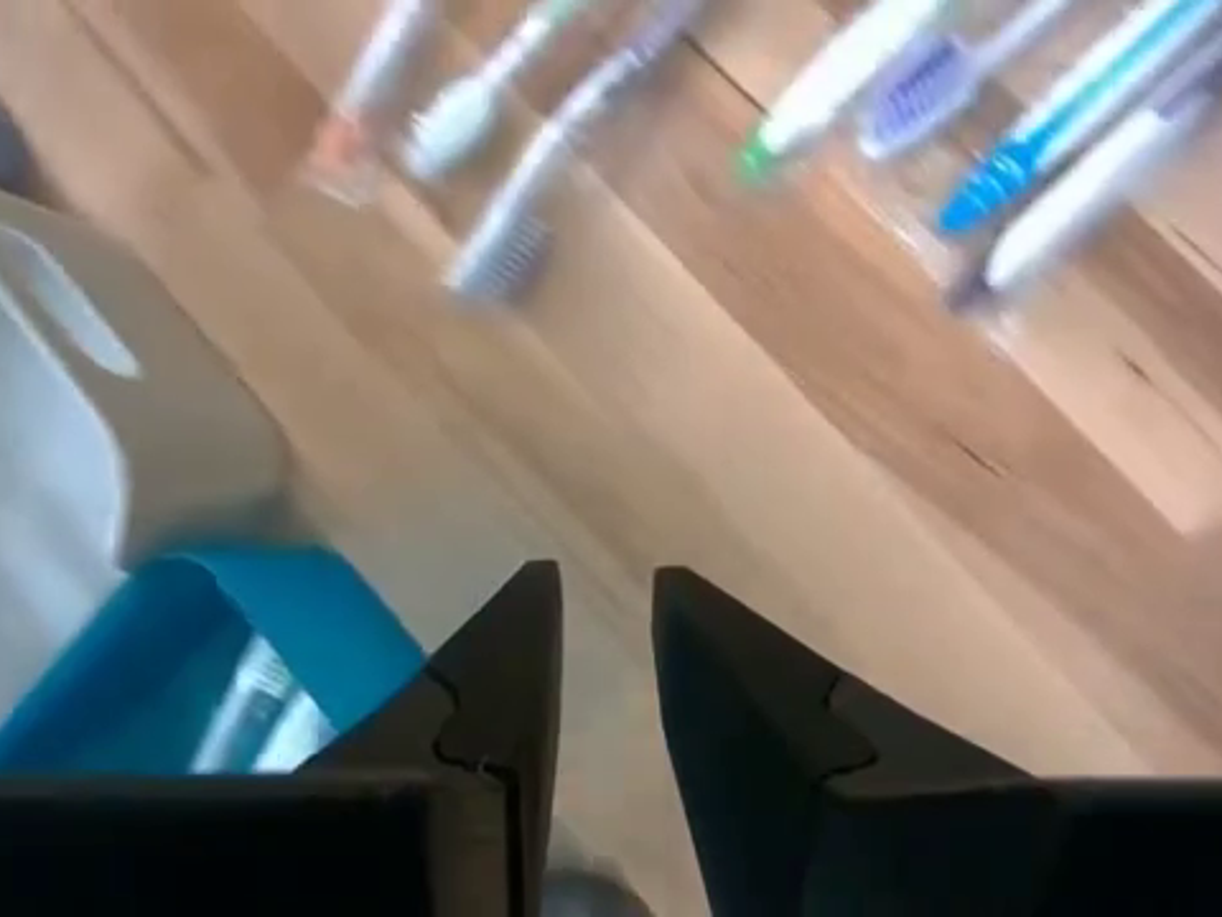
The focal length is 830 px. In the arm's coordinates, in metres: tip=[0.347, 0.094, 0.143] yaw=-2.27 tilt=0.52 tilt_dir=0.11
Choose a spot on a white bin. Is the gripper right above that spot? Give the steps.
White bin: pixel (1, 431)
Spot straight below the gripper: (767, 536)
Error right in the image ≈ -0.272 m
Error up in the image ≈ 0.034 m
Image right, in the arm's axes = (cos(yaw), sin(yaw)) = (cos(-2.27), sin(-2.27)) = (-0.644, -0.765)
Image up, in the arm's axes = (-sin(yaw), cos(yaw)) = (0.765, -0.644)
Move = error right × image right + error up × image up = -0.272 × (-0.644, -0.765) + 0.034 × (0.765, -0.644) = (0.201, 0.186) m
Goal = tip + move = (0.347, 0.094) + (0.201, 0.186) = (0.548, 0.280) m
Distance to move = √(0.201² + 0.186²) = 0.274 m
Lined up (within 0.02 m)? 0.274 ≥ 0.02, so no
